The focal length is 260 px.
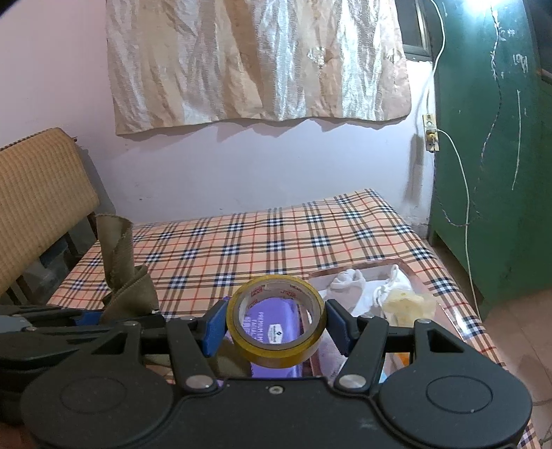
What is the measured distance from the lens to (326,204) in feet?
2.31

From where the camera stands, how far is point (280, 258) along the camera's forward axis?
1.691 feet

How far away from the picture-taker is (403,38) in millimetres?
815

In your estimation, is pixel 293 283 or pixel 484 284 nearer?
pixel 293 283

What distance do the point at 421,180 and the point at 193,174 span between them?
1054 millimetres

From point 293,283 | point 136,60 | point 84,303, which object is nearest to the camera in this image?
point 293,283

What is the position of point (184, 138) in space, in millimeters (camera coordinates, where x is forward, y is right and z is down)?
(1035, -390, -374)

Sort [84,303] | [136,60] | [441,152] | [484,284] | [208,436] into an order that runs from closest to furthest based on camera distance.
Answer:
[208,436], [84,303], [484,284], [136,60], [441,152]

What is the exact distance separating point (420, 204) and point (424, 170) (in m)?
0.18

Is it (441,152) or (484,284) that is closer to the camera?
(484,284)

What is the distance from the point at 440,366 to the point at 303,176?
108.7 cm

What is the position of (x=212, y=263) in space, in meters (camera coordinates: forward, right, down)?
(0.526, -0.131, 0.079)

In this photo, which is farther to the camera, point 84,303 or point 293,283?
point 84,303

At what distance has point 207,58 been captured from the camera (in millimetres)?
864

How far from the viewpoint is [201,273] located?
49.9cm

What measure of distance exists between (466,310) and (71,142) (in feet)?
4.60

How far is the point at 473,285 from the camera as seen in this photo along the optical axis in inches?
30.89

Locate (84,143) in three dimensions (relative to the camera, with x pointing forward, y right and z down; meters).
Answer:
(1.017, -0.963, -0.431)

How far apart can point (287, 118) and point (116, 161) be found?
82.5cm

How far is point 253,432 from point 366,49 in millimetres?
1146

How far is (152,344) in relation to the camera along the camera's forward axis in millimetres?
79

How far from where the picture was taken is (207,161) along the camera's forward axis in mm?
1085

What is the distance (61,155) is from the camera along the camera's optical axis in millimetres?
794
